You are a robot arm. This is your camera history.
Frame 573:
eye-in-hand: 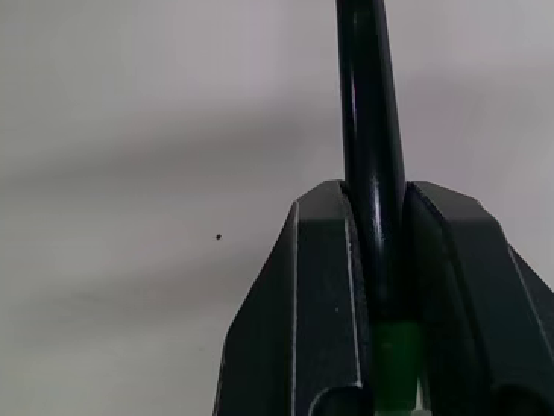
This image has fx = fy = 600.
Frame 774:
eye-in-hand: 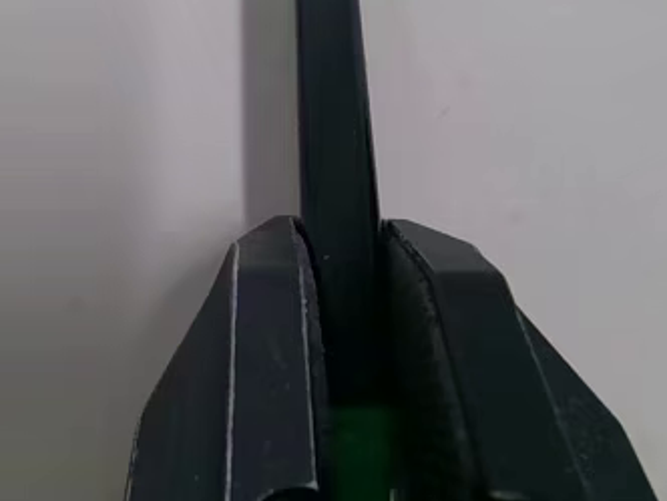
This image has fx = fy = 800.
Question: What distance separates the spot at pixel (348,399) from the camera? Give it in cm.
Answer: I'd say 8.5 centimetres.

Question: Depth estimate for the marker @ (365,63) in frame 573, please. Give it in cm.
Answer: Maybe 10.1 centimetres.

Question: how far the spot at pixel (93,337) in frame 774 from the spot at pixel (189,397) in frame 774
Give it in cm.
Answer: Estimated: 3.5 centimetres.

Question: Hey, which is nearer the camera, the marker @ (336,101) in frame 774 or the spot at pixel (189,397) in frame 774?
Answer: Should be the spot at pixel (189,397) in frame 774.

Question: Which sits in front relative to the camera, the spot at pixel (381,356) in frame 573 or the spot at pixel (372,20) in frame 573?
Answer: The closer one is the spot at pixel (381,356) in frame 573.

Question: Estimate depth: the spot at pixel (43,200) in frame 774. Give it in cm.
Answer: About 10.2 centimetres.

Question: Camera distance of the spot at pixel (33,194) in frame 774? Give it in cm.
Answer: Roughly 10.3 centimetres.

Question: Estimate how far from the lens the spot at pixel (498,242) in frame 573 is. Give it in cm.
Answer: Somewhere near 7.2 centimetres.

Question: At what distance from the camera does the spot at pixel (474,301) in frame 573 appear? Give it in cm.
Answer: About 6.4 centimetres from the camera.

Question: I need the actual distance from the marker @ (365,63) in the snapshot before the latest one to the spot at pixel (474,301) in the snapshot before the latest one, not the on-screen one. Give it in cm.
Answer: Straight line: 5.1 centimetres.

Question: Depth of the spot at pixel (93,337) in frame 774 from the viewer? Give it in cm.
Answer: Approximately 9.6 centimetres.

